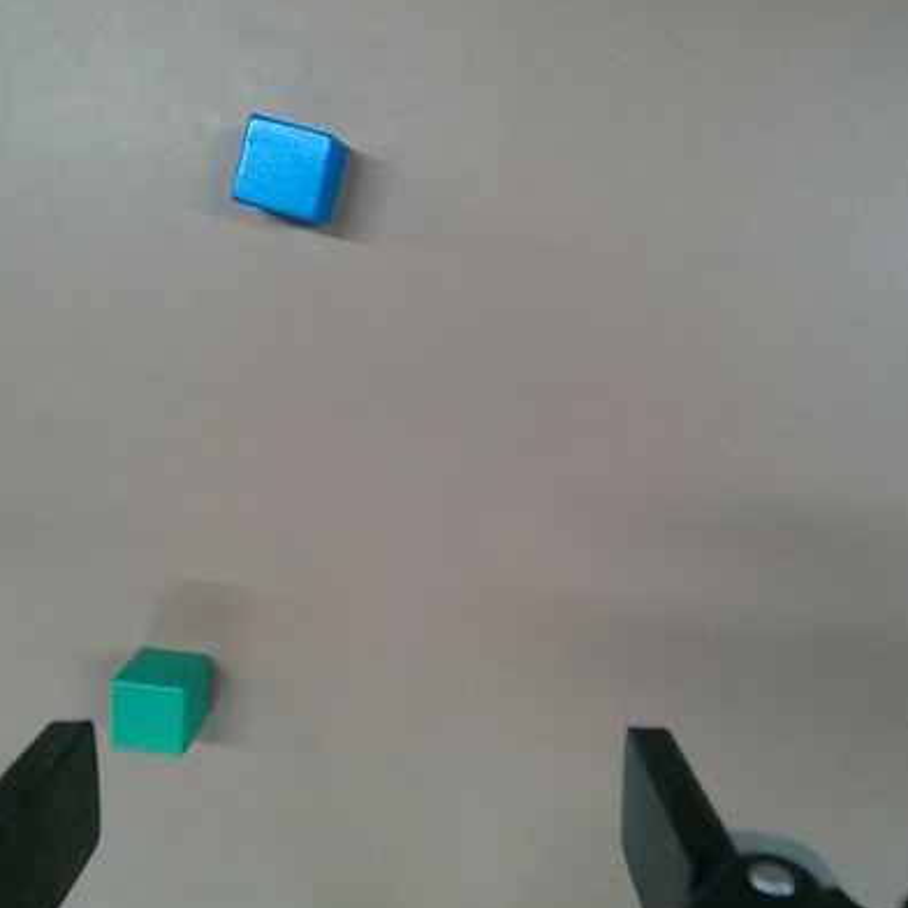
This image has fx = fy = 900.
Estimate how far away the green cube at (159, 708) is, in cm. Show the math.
Actual size ≈ 6.7 cm
Endpoints: (157, 751), (164, 649)
Apparent size = √((164 - 157)² + (751 - 649)²) = 102 px
Depth = focal length × actual size / apparent size = 900 × 6.7 / 102 = 59.1 cm
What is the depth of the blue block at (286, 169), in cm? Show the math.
Actual size ≈ 5.7 cm
Endpoints: (239, 158), (338, 183)
Apparent size = √((338 - 239)² + (183 - 158)²) = 102 px
Depth = focal length × actual size / apparent size = 900 × 5.7 / 102 = 50.3 cm
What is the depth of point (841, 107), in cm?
52.2
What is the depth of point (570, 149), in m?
0.537
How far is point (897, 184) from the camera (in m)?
0.528
